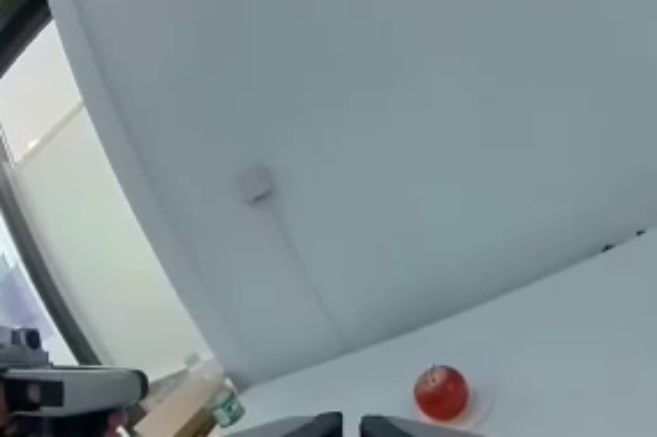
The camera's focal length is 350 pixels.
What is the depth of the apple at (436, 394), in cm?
48.9
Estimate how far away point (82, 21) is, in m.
0.79
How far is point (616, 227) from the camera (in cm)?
81.2
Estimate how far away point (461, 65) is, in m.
0.77
